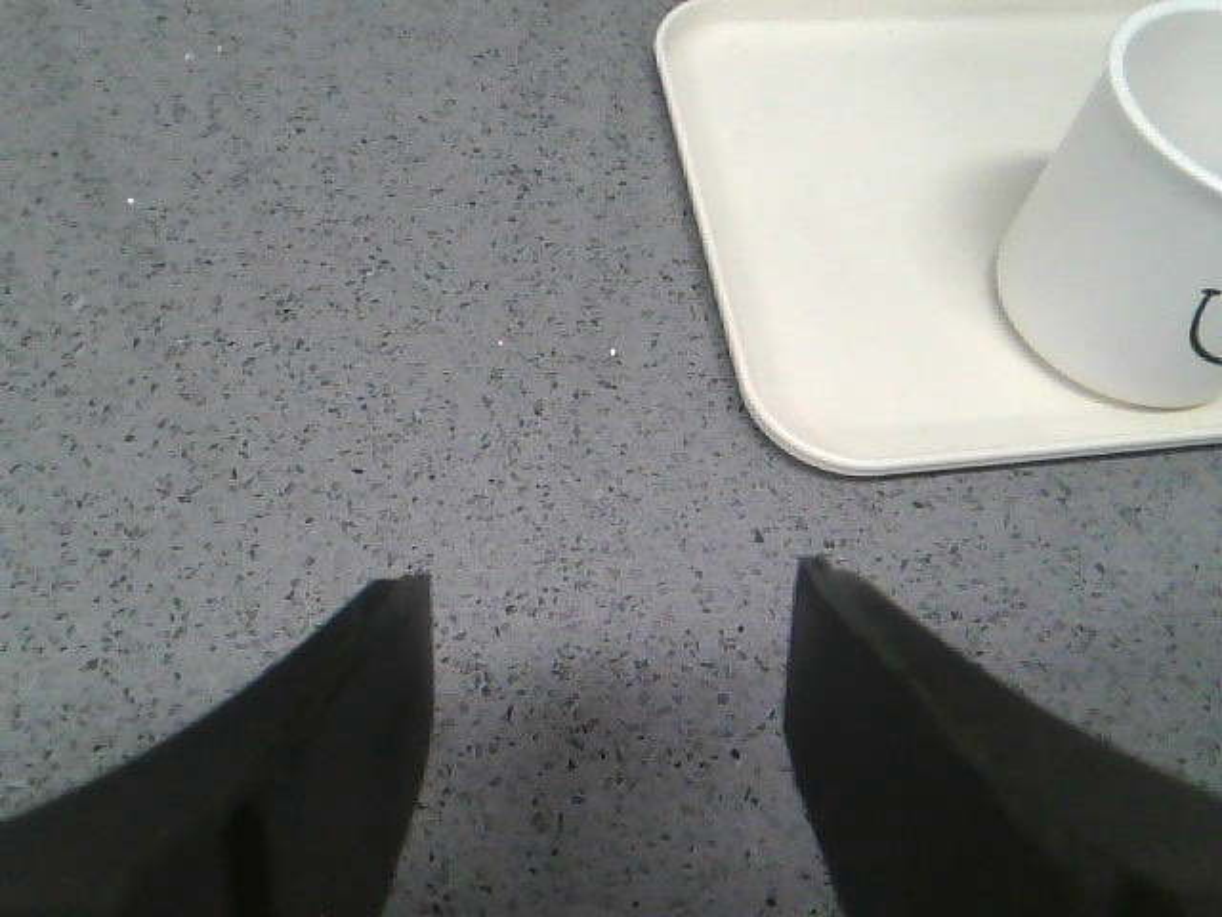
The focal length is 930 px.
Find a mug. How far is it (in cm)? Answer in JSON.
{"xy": [1129, 211], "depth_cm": 25.0}
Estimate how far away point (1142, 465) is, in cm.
29.1
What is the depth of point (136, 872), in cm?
6.1
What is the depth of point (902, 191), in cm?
34.4
